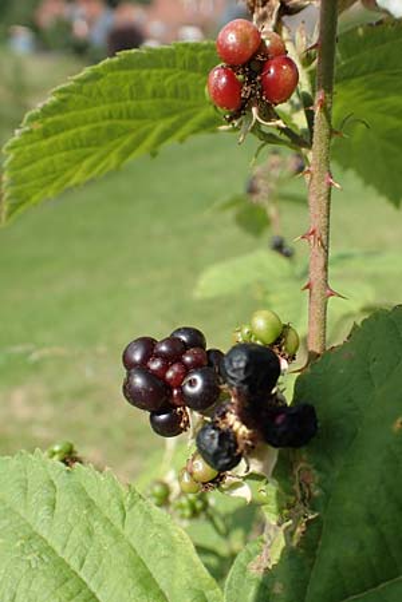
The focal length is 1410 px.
1. Is the cluster of black berries @ 204,385 in front of the surface at 391,83, as seen from the camera? Reply YES or NO.
YES.
2. Depth of the surface at 256,70 from the viewer? [centimetres] Roughly is fine. Leave out the unit.
16
3. If you measured straight from the surface at 391,83 to the surface at 261,385 with a ruler, what would you get? [centimetres] Roughly is fine. Leave out the unit.
7
4. Please report the distance between the lens and the surface at 390,435. [centimetres] Roughly is fine. Leave out the unit.
14
5. Depth reading at the surface at 261,385? [centimetres] Roughly is fine. Leave out the unit.
13
